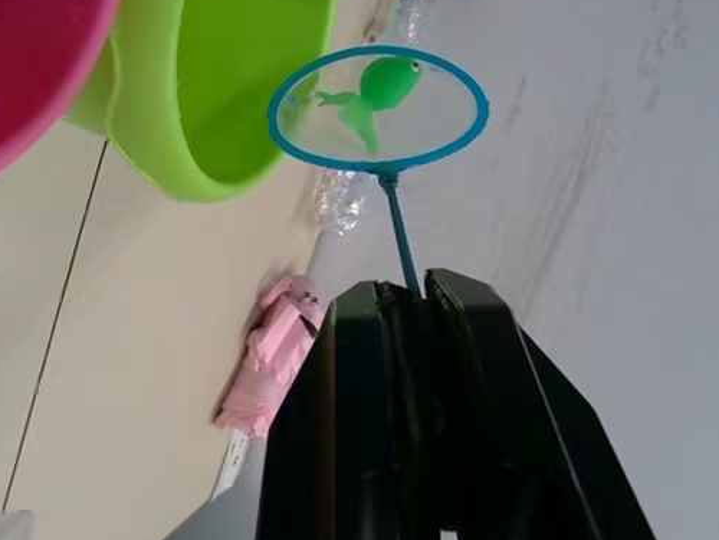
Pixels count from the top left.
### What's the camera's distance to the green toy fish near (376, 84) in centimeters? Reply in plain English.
19.8 centimeters.

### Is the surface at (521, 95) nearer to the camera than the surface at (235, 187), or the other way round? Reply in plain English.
The surface at (235, 187).

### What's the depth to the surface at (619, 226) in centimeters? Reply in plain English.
That's 64.4 centimeters.

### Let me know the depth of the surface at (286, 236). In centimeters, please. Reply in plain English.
It's about 57.6 centimeters away.

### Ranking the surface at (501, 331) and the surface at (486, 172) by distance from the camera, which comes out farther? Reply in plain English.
The farther one is the surface at (486, 172).

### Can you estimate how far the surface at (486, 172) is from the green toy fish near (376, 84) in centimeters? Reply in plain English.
It comes to 51.1 centimeters.

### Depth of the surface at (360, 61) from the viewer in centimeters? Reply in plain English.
It's 20.6 centimeters away.

